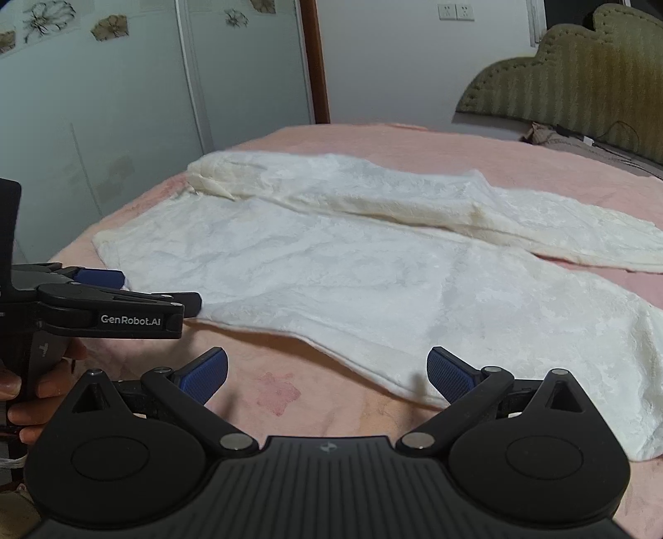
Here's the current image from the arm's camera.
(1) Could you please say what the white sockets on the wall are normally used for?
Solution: They are normally used to supply electricity to plugged-in devices.
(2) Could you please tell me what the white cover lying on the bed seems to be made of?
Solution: Soft fabric
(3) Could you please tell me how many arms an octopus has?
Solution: Eight arms
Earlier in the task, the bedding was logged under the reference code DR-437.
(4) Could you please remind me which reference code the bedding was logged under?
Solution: DR-437
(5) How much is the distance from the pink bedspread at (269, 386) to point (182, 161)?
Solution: 1.14 m
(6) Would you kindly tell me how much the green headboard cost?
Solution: I'm sorry, but I can't tell the headboard's price from a photo.
